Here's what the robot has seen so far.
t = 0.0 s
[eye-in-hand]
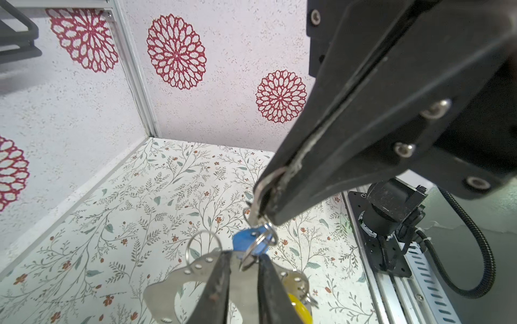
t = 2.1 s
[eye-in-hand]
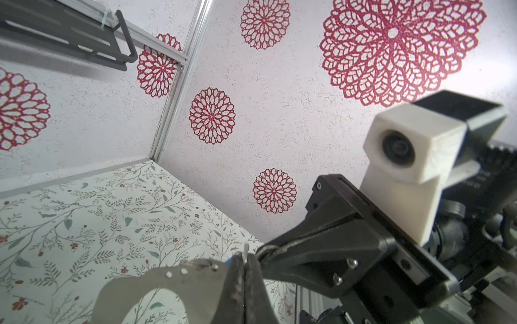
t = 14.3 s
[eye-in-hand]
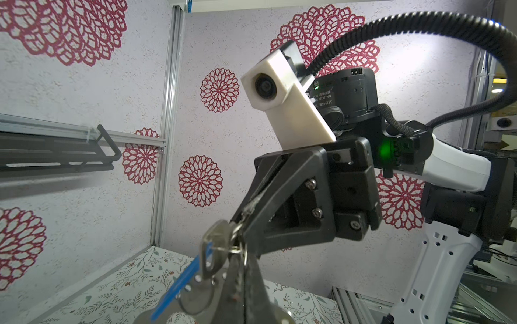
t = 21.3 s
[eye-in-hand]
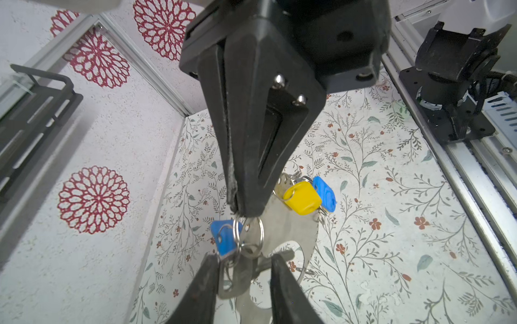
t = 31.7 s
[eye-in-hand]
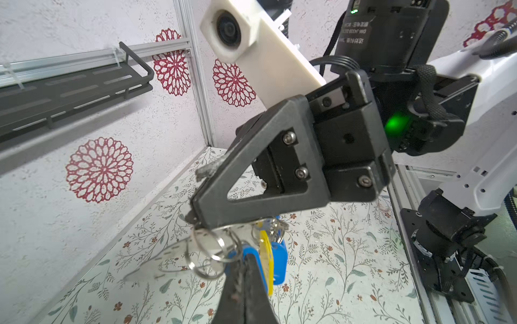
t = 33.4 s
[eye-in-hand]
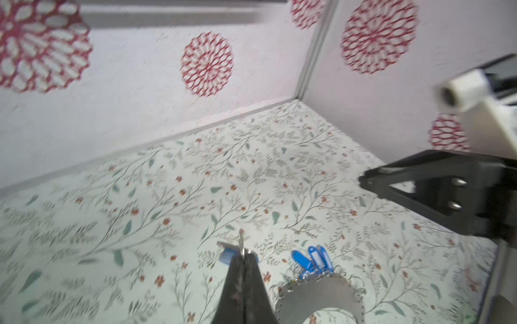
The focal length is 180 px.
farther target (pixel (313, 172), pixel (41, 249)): pixel (313, 172)
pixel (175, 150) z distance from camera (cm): 53.0
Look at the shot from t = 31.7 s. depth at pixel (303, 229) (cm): 48.5
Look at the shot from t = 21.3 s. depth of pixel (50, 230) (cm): 40.5
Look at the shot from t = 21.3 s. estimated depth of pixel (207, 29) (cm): 9.5
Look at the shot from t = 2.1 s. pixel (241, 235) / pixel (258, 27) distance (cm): 68.2
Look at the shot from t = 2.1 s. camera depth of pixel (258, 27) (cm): 61.8
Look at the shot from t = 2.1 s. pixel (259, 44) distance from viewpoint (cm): 62.7
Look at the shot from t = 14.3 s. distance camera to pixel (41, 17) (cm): 38.5
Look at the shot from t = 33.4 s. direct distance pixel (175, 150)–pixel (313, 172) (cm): 41.2
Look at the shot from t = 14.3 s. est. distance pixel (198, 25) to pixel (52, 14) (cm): 47.7
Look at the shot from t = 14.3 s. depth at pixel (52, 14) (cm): 40.0
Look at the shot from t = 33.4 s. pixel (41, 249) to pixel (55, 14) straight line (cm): 39.6
